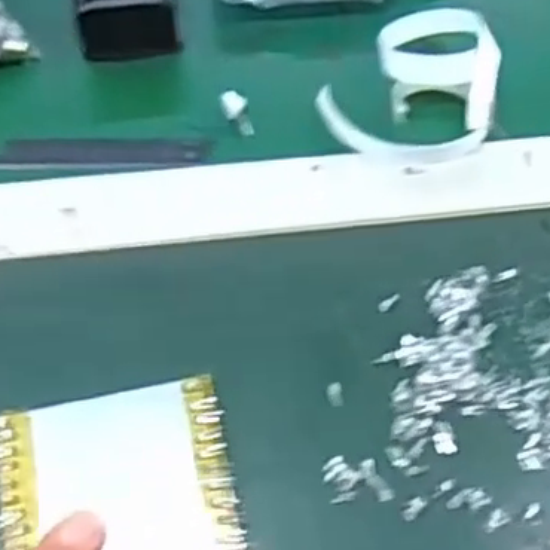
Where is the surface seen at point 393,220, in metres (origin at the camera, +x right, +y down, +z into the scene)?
(0.054, -0.024, 0.424)

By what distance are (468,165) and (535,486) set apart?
16.1 cm

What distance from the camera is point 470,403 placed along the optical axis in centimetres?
37.1

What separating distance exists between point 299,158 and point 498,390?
0.477 ft

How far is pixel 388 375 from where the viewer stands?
1.244 ft

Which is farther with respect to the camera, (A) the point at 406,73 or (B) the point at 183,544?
(A) the point at 406,73

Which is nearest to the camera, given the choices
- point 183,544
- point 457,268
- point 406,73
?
point 183,544

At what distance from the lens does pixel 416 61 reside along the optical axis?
0.463 meters

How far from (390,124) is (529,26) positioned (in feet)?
0.356

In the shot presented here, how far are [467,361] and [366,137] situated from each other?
12.6cm

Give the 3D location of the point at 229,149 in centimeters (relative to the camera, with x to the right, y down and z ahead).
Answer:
(-2.0, -5.8, 45.1)

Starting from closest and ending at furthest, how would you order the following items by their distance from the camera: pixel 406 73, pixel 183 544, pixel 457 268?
pixel 183 544 → pixel 457 268 → pixel 406 73

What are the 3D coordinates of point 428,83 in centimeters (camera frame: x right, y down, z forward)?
(7.6, -9.2, 45.8)

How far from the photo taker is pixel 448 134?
0.446m

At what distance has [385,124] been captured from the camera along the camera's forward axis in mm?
449

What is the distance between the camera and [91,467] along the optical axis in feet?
1.177

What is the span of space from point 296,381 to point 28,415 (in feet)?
0.341

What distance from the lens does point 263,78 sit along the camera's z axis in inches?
18.72

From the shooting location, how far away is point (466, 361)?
1.251ft

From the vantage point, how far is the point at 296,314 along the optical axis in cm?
39.7

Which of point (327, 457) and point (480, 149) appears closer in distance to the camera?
point (327, 457)
